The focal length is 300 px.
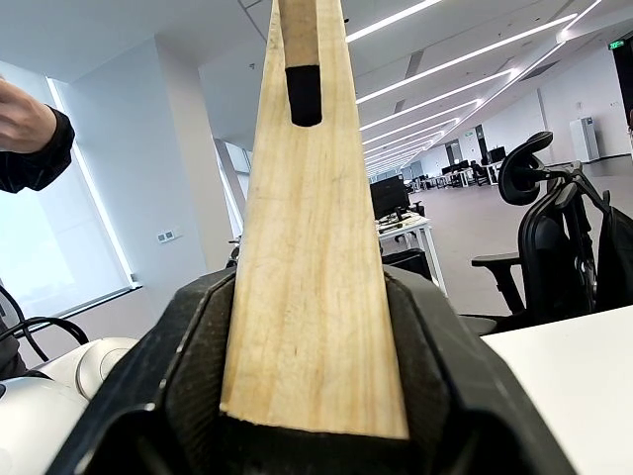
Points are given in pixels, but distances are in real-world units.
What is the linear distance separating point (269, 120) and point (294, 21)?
1.17 inches

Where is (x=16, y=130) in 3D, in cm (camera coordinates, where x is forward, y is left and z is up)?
(29.9, 30.1, 12.8)

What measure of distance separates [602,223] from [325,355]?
1.02m

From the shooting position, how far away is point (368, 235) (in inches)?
3.35

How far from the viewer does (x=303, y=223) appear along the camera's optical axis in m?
0.09

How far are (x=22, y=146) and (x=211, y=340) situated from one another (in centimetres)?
41.0

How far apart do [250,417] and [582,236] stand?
1024 millimetres

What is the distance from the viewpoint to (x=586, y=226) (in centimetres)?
79.4

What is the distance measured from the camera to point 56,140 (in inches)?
13.94

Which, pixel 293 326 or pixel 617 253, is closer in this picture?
pixel 293 326

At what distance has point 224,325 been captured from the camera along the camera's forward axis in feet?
0.24

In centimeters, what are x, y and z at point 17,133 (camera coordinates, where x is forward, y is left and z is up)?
(30.1, 30.1, 12.6)

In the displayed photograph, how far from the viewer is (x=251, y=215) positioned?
3.64 inches

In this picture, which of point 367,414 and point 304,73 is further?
point 304,73

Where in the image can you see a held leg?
[312,248]

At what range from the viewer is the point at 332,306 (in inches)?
3.01

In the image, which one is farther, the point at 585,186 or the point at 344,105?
the point at 585,186

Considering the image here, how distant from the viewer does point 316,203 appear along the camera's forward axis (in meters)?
0.09
